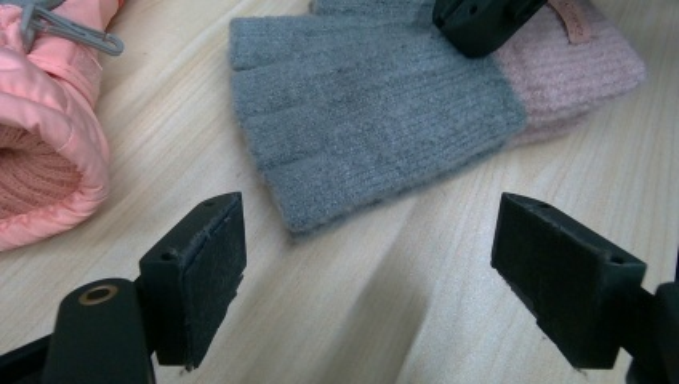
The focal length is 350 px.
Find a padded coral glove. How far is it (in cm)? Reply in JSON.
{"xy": [53, 140], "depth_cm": 8.7}
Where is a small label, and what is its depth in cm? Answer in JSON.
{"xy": [572, 18], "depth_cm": 13.8}
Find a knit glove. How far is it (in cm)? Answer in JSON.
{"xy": [370, 111], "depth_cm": 13.0}
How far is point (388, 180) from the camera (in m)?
0.125
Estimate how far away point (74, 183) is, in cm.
10.6
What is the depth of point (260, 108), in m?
0.129
